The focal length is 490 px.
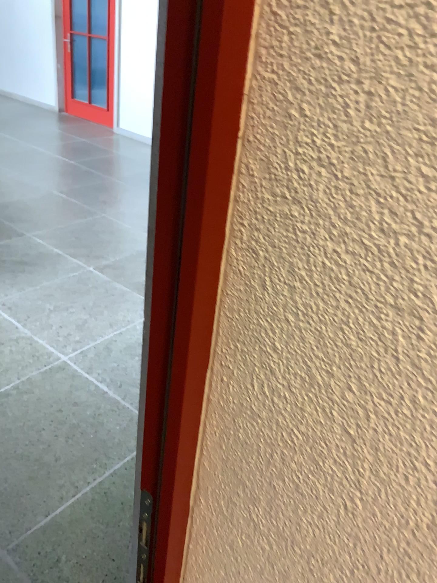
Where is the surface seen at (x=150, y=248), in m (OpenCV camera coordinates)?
(-0.06, -0.03, 0.41)

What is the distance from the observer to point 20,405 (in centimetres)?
209

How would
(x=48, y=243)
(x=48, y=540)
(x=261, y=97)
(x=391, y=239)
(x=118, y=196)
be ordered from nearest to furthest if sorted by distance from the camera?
(x=391, y=239)
(x=261, y=97)
(x=48, y=540)
(x=48, y=243)
(x=118, y=196)

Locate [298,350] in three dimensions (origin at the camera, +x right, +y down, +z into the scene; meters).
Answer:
(0.06, 0.05, 0.35)

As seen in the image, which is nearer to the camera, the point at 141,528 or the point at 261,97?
the point at 261,97

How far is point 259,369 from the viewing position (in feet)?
1.25

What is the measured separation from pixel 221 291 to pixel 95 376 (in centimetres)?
204

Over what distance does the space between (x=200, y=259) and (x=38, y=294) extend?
2747 millimetres

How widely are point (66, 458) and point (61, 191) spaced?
3.08 meters

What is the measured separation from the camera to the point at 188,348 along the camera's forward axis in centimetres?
40

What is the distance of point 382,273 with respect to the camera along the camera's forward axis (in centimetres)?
29

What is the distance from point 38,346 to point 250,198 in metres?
2.34

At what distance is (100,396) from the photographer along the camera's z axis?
219cm

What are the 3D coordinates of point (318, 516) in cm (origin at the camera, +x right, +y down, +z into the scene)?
(8, 18, 38)

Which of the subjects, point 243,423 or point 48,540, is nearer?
point 243,423

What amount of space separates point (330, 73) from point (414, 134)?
60mm

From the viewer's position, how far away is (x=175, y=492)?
48 centimetres

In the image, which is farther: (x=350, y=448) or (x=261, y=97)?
(x=350, y=448)

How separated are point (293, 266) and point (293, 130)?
0.09 meters

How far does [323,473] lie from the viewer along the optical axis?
14.5 inches

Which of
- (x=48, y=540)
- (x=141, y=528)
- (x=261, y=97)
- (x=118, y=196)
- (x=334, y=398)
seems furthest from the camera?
(x=118, y=196)

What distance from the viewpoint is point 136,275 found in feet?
10.7

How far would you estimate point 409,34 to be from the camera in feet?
0.78
